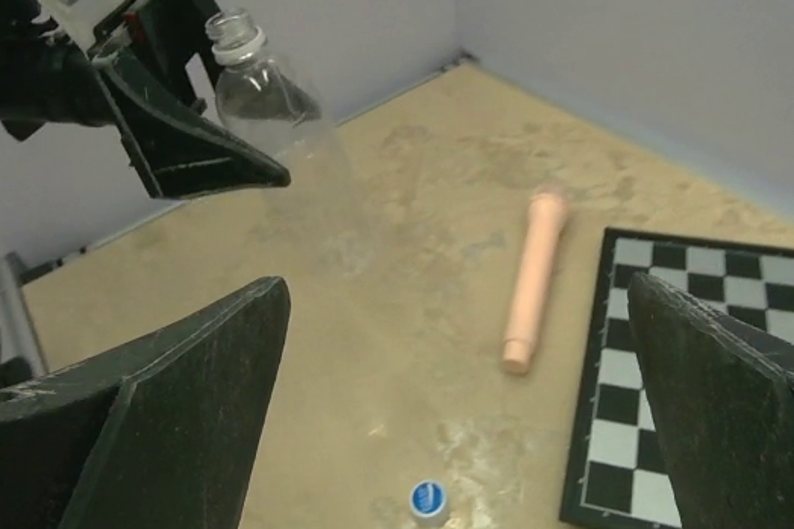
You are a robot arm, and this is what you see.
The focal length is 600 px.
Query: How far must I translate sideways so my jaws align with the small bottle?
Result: 11 centimeters left, roughly.
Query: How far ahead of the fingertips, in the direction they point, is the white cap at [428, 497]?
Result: 4 centimeters ahead.
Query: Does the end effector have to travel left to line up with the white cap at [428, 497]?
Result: yes
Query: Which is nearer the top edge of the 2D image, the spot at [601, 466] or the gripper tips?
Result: The gripper tips are nearer the top of the 2D image than the spot at [601, 466].
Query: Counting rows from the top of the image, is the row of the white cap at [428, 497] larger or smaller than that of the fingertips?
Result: The row number is larger for the white cap at [428, 497].
